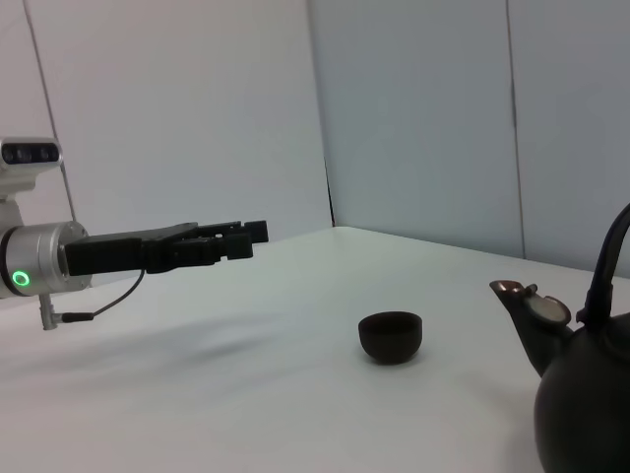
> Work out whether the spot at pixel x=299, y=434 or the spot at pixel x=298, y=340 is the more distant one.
It's the spot at pixel x=298, y=340.
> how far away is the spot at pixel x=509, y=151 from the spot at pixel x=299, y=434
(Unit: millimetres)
~445mm
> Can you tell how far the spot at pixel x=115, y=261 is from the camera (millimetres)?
It's roughly 483mm from the lens.
